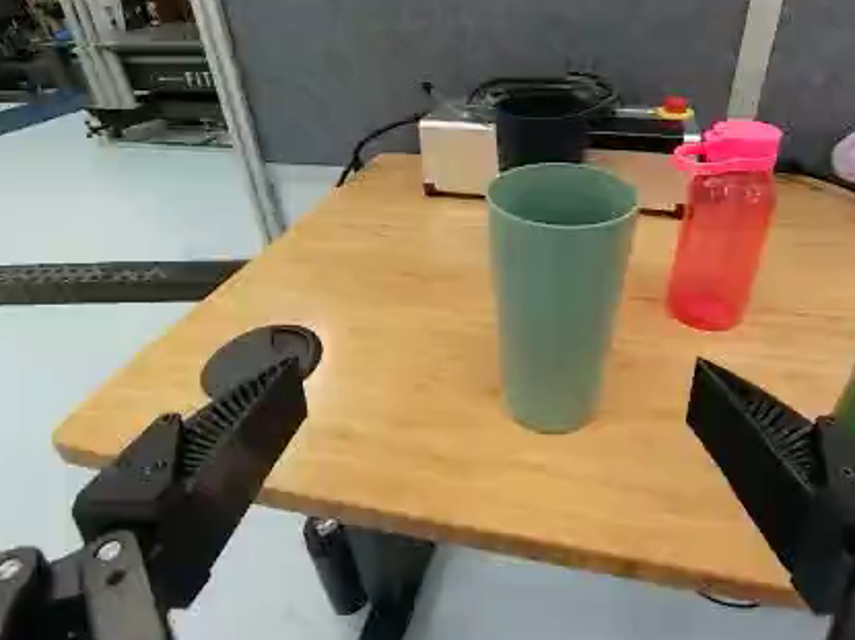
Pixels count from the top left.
> How far is the box from where the picture was taken (centimeters)? Tell me briefly.
The camera is separated from the box by 64.5 cm.
> Based on this photo, what's the distance between the pink bottle and the green cup at <559, 309> (centimeters)? Use a full sentence.
The segment joining the pink bottle and the green cup at <559, 309> has a length of 18.7 cm.
> How long is the pink bottle from one end to the other (centimeters)? Use a full sentence.
At full length, the pink bottle measures close to 17.7 cm.
> How far do you reckon the black cup at <540, 128> is from the table (centimeters)? Use a full sentence.
The direct distance between the black cup at <540, 128> and the table works out to 26.1 cm.
> The table is how far from the camera (centimeters)? Tell me briefly.
The scene depth at the table is 35.8 cm.
